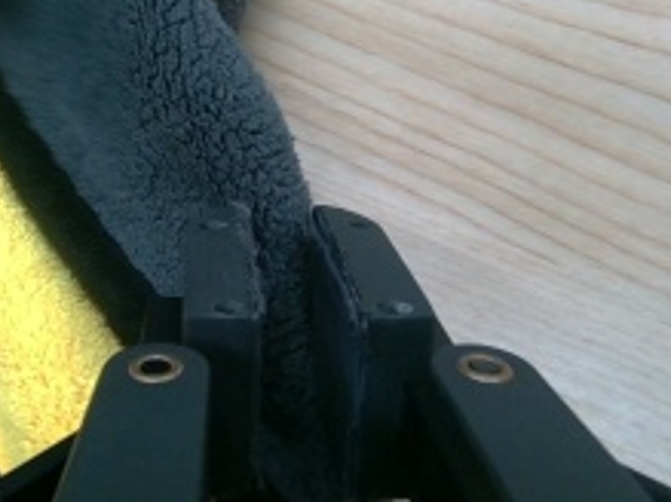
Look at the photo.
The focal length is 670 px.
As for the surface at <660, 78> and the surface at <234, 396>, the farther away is the surface at <660, 78>.
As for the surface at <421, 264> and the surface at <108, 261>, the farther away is the surface at <421, 264>.
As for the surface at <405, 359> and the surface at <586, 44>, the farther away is the surface at <586, 44>.
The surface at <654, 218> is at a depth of 4.7 in.
